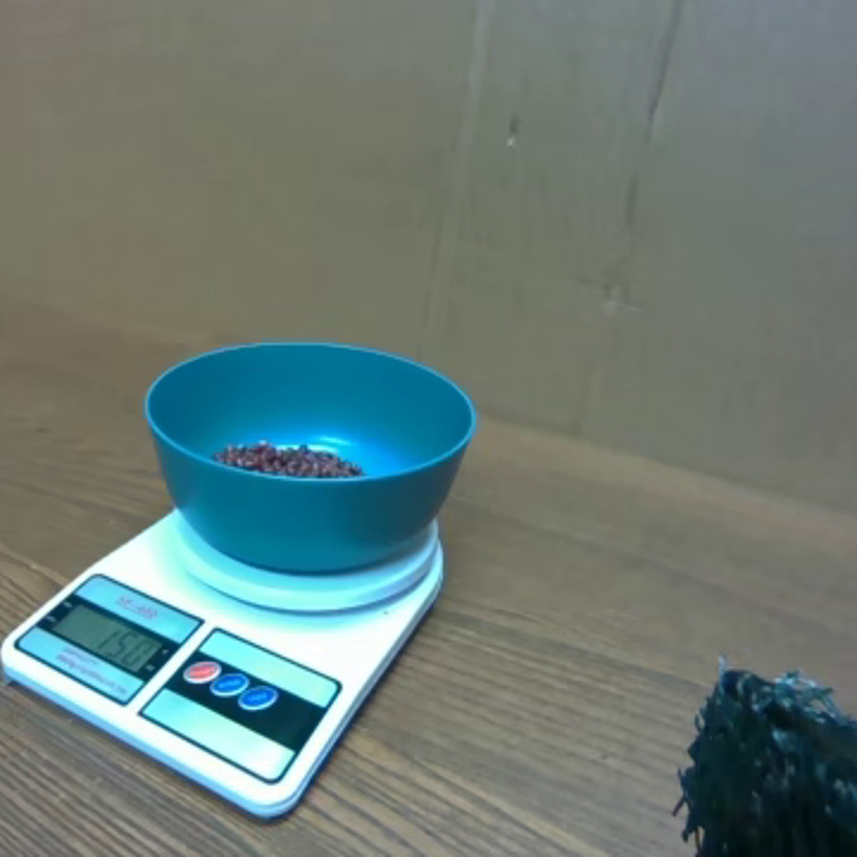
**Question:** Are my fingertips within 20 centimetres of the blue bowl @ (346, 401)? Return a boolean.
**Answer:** false

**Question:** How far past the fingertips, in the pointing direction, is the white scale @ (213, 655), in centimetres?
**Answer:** approx. 19.7 centimetres

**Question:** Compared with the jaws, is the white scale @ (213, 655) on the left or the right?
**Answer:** left

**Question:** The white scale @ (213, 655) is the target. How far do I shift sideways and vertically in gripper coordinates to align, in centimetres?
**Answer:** 5.4 centimetres to the left, 16.4 centimetres down

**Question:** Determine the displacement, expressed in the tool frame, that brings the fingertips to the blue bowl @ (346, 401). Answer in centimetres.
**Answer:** 0.6 centimetres to the right, 11.2 centimetres down, 36.5 centimetres forward

